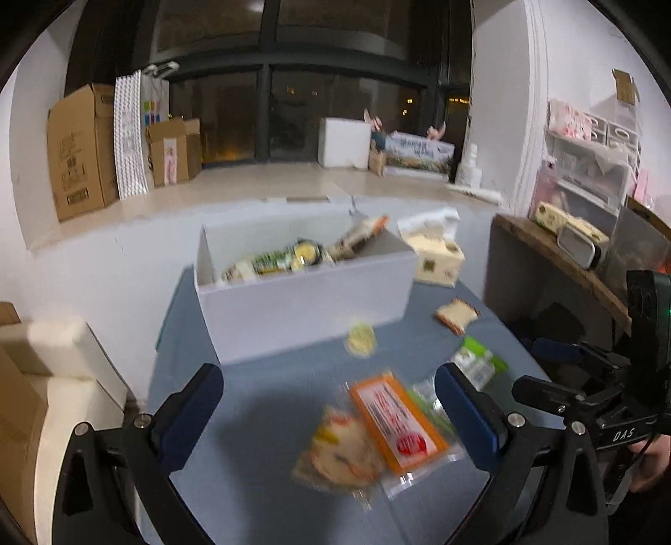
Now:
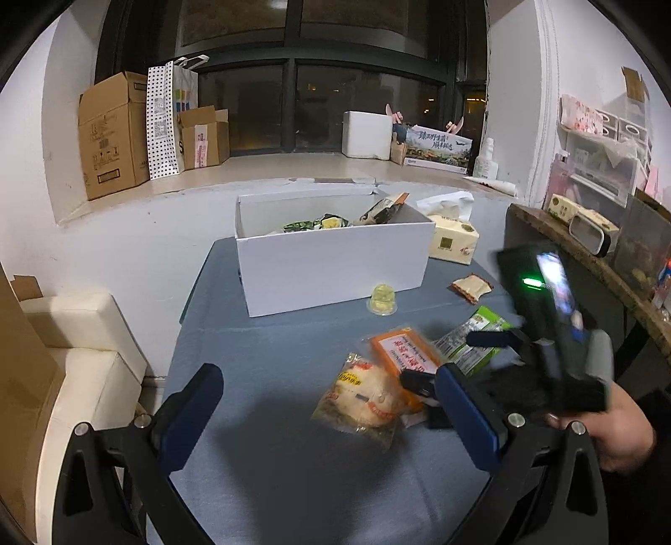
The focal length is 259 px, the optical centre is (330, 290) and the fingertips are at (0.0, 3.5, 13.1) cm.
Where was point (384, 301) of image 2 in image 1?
[362, 340]
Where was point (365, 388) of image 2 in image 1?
[343, 447]
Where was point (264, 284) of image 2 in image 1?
[232, 332]
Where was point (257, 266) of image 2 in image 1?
[223, 317]
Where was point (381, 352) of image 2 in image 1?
[359, 405]
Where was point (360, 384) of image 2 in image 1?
[338, 443]
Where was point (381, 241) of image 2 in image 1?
[357, 278]
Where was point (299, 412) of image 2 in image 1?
[278, 471]
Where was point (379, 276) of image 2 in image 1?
[357, 313]
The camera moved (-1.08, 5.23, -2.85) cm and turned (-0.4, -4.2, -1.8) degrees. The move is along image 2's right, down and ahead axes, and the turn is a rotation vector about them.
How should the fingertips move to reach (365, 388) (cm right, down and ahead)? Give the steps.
Same point in image 1: (343, 447)
Lens distortion: too large to triangulate
Depth ≈ 24.3 cm
Right of the camera ≈ 3.5 cm
Down from the camera ≈ 9.8 cm
Offset = (right, down, depth) - fingertips = (3.5, 9.8, 24.3) - (0.0, 3.5, 13.1) = (3.5, 6.3, 11.2) cm
Between the fingers? no
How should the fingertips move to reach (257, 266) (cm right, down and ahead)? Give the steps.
Same point in image 1: (223, 317)
Lens distortion: small
With the camera's turn undone = (223, 317) rotated by (0.4, 4.2, 1.8) degrees = (244, 311)
Parallax in y = 311 - 266 = 45 px
Pixels from centre = 311 - 290 = 21 px
Depth = (focal length × move down - pixels from centre × move ahead) / parallax = (259 × 5.23 - 21 × (-2.85)) / 45 = (1354.57 - (-59.85)) / 45 = 1414.42 / 45 = 31.4 cm
Right of the camera ≈ -9.1 cm
Down from the camera ≈ -3.1 cm
Offset = (right, down, depth) - fingertips = (-9.1, -3.1, 31.4) - (0.0, 3.5, 13.1) = (-9.1, -6.6, 18.3) cm
Between the fingers? no
